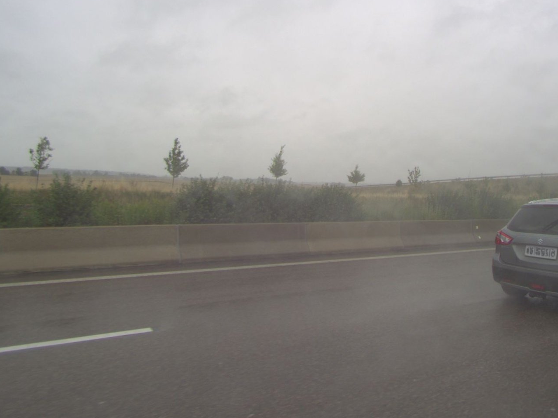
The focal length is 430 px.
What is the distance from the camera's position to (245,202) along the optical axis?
36.9 feet

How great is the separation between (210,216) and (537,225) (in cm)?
783

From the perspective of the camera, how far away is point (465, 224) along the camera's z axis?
15.7 ft

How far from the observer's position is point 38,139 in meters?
30.4

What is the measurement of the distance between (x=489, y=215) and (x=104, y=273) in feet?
21.6

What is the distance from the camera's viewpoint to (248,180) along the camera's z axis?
1196 centimetres

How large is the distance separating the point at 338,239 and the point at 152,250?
5.19 m

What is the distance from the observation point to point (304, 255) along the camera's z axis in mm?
11510

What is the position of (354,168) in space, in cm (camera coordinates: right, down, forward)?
(808, -421, 4557)

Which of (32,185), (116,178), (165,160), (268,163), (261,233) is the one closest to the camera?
(32,185)

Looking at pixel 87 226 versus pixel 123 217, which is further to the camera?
pixel 123 217

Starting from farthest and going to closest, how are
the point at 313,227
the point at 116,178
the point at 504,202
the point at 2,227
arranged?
the point at 116,178 → the point at 313,227 → the point at 2,227 → the point at 504,202

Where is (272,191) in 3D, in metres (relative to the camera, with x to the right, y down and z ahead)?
(-0.18, -0.46, 11.82)

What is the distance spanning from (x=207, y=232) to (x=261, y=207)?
6.01 ft

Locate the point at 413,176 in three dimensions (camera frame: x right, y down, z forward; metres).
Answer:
(16.02, -3.69, 50.84)

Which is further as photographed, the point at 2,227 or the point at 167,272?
the point at 167,272

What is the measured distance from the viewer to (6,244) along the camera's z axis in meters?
8.43

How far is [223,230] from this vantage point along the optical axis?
34.8 ft

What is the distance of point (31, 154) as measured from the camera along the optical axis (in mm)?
30547

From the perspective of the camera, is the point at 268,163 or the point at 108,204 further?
the point at 268,163

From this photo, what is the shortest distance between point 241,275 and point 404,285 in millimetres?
6403

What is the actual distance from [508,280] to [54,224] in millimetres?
8243

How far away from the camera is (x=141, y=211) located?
400 inches
